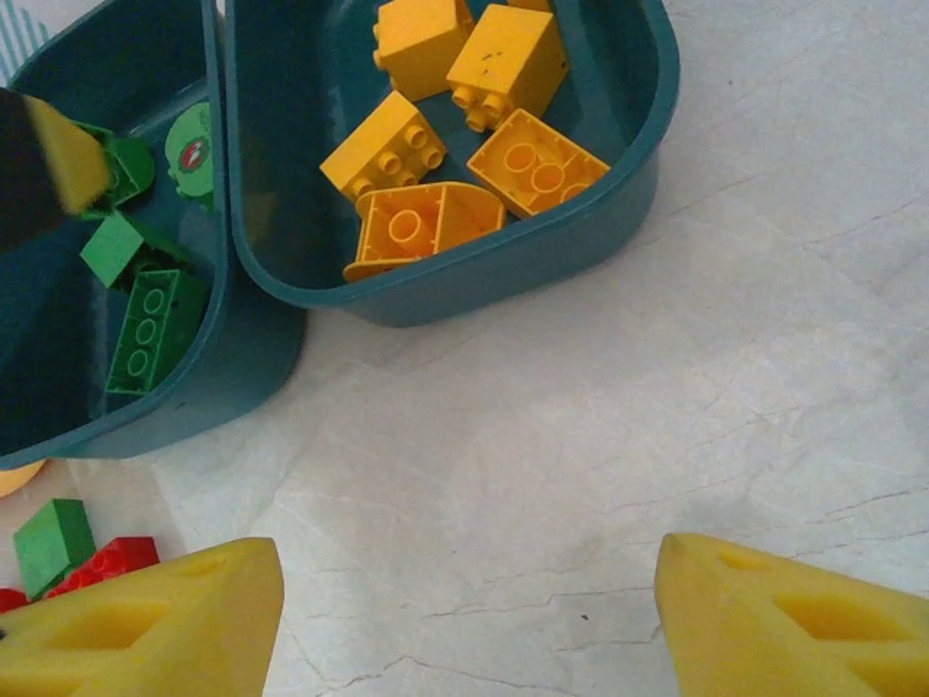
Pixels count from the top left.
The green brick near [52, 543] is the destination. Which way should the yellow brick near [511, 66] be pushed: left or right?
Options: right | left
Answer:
left
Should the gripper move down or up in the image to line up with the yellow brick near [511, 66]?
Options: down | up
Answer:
up
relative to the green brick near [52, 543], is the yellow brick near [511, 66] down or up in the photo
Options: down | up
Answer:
up
